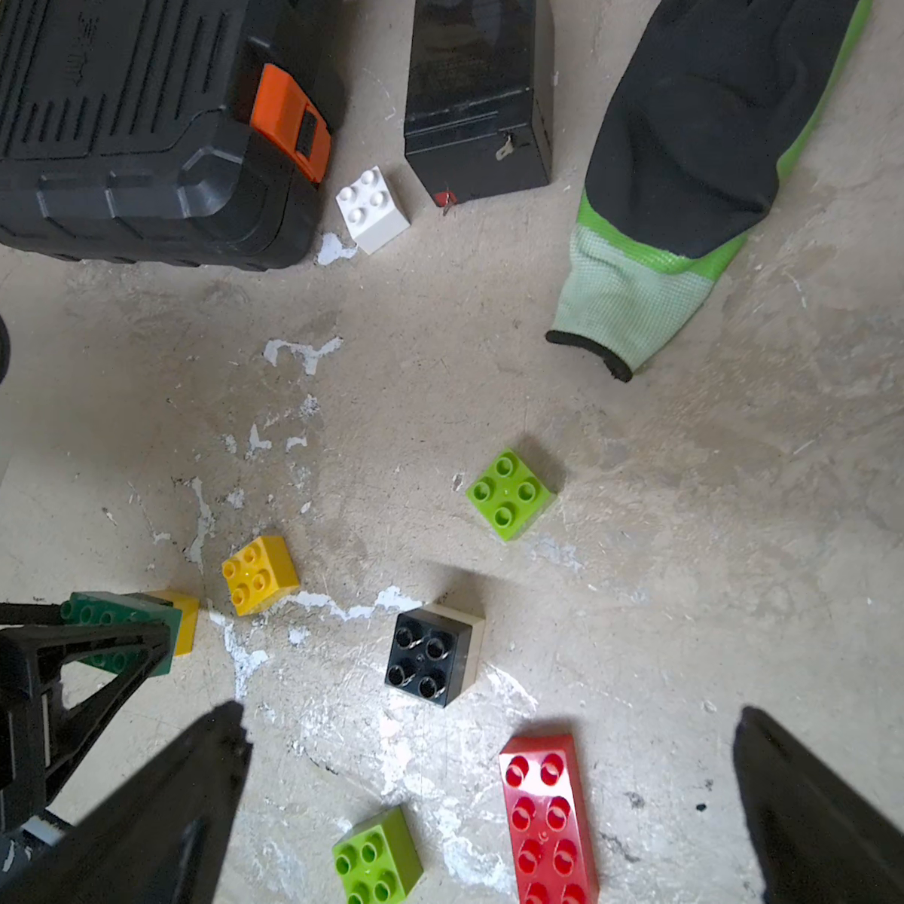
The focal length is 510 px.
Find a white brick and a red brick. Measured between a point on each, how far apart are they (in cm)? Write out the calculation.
White brick: pixel (373, 208), depth ≈ 30.0 cm
Red brick: pixel (548, 822), depth ≈ 21.9 cm
Difference across the image ≈ 29.7 cm
Depth difference = 30.0 − 21.9 = 8.1 cm
Total distance = √(difference across the image² + depth difference²) = √(29.7² + 8.1²) = 30.8 cm
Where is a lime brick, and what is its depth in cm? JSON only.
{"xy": [377, 857], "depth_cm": 24.3}
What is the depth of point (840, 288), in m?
0.231
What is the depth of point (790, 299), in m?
0.238
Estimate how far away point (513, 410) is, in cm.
27.6
